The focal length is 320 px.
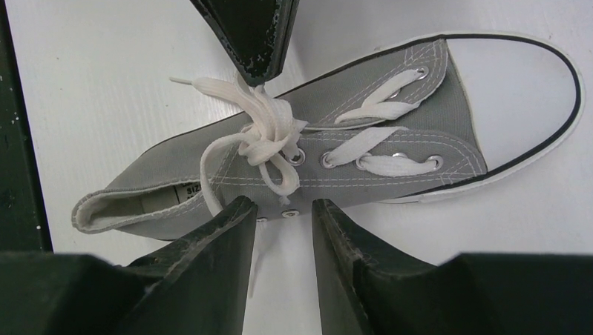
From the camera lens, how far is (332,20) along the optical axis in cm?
20.9

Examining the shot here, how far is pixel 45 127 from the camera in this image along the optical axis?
0.788 feet

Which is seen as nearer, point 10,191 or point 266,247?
point 266,247

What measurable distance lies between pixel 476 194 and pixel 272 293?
141 millimetres

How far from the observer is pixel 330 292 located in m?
0.10

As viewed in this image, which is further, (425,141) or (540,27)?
(540,27)

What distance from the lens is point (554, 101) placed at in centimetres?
18.6

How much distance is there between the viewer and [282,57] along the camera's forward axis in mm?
141

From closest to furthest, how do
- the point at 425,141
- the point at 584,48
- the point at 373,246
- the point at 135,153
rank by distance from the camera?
the point at 373,246
the point at 425,141
the point at 584,48
the point at 135,153

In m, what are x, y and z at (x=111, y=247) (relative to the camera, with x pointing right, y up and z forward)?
(-0.135, -0.059, 0.228)

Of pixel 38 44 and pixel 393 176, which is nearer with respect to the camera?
pixel 393 176

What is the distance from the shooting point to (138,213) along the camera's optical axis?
0.528 feet

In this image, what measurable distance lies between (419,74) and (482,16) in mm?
73

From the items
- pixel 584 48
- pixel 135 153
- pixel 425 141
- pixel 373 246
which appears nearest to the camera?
pixel 373 246

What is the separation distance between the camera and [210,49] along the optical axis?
0.22m

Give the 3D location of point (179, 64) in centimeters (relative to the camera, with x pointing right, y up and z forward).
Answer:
(-8.3, 7.4, 22.5)

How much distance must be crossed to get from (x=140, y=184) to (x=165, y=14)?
0.459ft

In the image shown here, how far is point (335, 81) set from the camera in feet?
0.58

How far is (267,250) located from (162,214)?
0.257ft

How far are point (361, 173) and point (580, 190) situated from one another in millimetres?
131

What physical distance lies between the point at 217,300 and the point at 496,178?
0.569ft

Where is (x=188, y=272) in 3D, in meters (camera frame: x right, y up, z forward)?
(-0.023, -0.022, 0.067)

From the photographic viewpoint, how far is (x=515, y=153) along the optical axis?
188 millimetres
